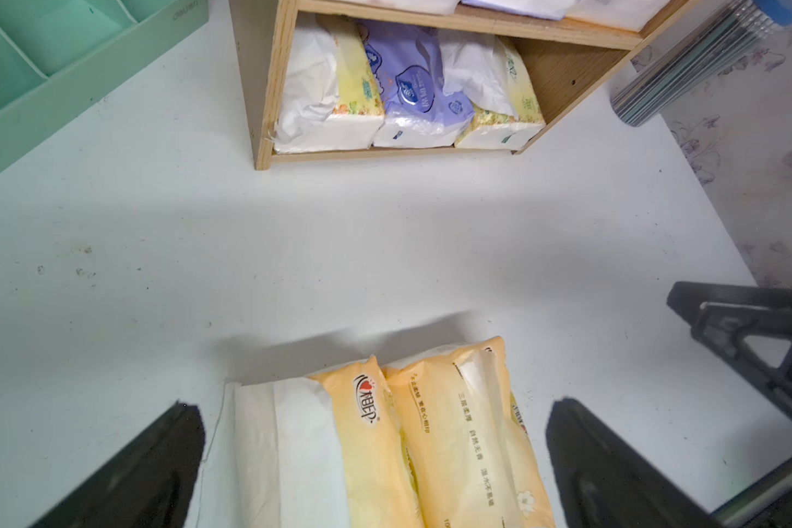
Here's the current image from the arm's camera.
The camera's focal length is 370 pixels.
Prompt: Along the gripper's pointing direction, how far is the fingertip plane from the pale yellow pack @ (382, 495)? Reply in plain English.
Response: 2.3 inches more.

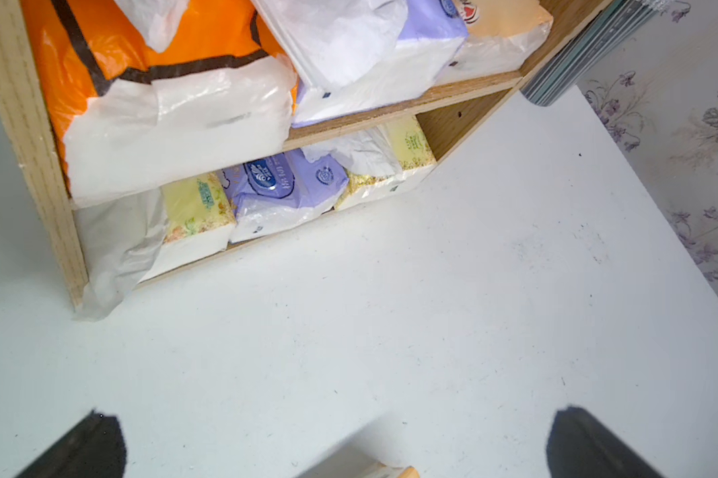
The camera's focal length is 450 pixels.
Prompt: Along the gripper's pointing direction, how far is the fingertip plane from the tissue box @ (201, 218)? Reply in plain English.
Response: 7.7 inches more.

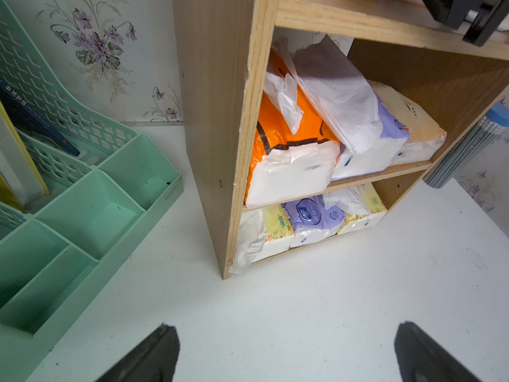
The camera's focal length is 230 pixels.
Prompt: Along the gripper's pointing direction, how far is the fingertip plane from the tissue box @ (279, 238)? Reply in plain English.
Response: 8.3 inches more.

